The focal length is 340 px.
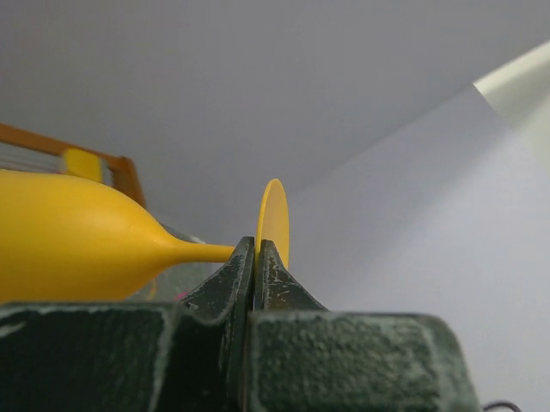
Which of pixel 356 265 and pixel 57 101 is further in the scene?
pixel 356 265

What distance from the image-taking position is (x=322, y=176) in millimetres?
968

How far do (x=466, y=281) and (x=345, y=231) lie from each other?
0.298m

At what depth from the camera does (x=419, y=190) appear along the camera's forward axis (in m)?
0.821

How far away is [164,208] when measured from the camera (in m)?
0.908

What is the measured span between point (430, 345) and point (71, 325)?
38mm

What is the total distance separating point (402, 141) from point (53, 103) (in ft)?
2.571

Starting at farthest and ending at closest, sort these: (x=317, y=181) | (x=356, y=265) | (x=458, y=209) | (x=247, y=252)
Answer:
1. (x=317, y=181)
2. (x=356, y=265)
3. (x=458, y=209)
4. (x=247, y=252)

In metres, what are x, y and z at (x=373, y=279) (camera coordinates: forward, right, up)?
(0.809, 0.239, -0.171)

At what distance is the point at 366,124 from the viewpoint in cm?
83.8

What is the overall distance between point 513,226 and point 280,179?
55.3cm

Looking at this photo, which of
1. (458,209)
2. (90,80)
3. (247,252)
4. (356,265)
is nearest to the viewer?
(247,252)

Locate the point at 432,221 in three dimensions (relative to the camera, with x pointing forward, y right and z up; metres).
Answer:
(0.785, 0.372, -0.030)

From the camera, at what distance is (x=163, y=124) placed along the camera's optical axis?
2.247 ft

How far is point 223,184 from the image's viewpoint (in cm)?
89.4

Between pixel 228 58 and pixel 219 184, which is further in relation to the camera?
pixel 219 184

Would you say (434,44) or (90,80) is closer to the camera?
(90,80)

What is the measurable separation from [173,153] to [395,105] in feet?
1.765

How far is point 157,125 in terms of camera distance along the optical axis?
683mm

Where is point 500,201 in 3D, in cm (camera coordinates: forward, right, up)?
(72.9, 49.6, 1.5)

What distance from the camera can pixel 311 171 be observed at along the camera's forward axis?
0.937 metres

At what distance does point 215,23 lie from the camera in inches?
21.47

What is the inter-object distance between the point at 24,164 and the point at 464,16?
0.784 meters
